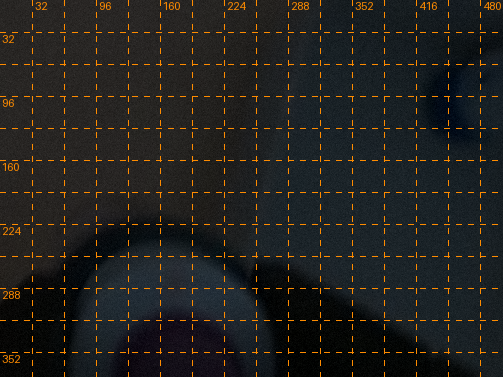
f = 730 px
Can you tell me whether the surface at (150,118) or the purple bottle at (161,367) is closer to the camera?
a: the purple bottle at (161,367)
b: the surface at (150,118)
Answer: a
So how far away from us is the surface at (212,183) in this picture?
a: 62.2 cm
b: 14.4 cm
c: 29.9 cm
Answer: c
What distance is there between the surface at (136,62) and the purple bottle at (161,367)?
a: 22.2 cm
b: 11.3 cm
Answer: a
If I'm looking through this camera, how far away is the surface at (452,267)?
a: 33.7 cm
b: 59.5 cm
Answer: a
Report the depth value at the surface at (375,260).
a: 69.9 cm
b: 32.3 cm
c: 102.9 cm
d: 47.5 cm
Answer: b
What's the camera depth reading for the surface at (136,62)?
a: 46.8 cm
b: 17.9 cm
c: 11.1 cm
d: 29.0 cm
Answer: d
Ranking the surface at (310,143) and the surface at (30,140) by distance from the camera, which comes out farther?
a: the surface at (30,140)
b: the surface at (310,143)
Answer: b
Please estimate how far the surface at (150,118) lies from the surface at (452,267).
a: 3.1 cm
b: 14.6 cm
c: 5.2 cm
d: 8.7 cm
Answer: b
